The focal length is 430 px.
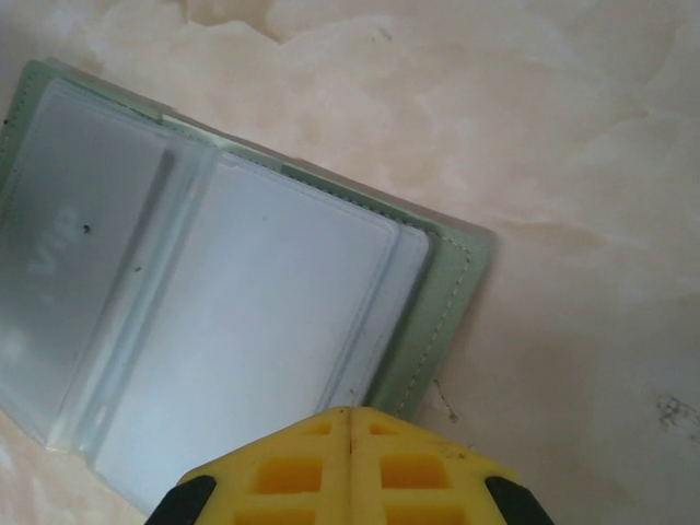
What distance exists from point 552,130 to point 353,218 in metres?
0.051

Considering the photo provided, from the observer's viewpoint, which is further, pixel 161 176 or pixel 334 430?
pixel 161 176

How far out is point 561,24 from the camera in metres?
0.101

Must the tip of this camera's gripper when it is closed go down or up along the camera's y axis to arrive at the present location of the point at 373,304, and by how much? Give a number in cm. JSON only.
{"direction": "up", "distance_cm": 2.6}

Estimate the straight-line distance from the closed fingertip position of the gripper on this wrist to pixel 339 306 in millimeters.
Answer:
28

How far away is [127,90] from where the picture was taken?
0.136 meters

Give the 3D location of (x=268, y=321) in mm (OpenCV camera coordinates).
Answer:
(-21, 14, 108)

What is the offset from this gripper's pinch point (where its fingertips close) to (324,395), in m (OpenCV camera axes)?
(-0.007, -0.004, 0.010)

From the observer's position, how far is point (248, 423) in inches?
4.26

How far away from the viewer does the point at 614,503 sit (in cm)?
9.1

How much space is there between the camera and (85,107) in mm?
132

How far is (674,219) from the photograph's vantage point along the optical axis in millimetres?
92

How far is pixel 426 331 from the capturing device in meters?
0.105

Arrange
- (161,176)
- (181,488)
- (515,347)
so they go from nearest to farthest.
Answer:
(181,488) → (515,347) → (161,176)

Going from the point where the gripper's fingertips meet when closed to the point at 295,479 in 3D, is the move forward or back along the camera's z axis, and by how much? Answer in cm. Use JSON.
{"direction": "back", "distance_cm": 2.1}

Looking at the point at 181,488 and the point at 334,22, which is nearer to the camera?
the point at 181,488

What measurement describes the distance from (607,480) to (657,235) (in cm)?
5.4

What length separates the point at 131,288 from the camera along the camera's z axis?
0.121 m

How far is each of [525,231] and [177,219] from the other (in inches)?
3.56

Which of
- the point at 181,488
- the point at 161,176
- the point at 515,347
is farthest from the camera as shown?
the point at 161,176

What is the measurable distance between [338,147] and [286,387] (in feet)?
0.209

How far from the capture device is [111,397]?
0.395ft

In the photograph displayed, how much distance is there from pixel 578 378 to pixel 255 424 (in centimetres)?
7.7

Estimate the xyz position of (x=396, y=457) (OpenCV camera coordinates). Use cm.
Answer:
(0.8, 3.1, 7.0)

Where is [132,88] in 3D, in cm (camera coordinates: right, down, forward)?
(-6.9, -5.7, 13.6)

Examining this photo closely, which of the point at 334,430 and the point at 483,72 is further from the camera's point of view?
the point at 483,72

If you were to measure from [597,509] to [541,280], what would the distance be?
0.166 feet
